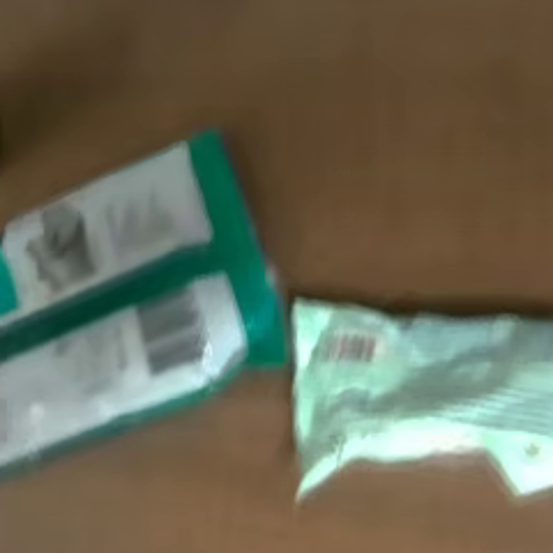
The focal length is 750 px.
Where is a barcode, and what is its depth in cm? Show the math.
Pixel: (173, 330)
Edge pixels: (164, 299), (181, 366)
Apparent span = √((181 − 164)² + (366 − 299)²) = 69 px
Physical span ≈ 3.3 cm
Distance from the camera = focal length × physical span / apparent span = 750 × 3.3 / 69 = 35.9 cm
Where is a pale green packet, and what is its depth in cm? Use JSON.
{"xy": [429, 385], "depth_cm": 29.0}
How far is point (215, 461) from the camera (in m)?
0.344
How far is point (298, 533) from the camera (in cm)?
32.0
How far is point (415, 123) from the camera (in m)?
0.375
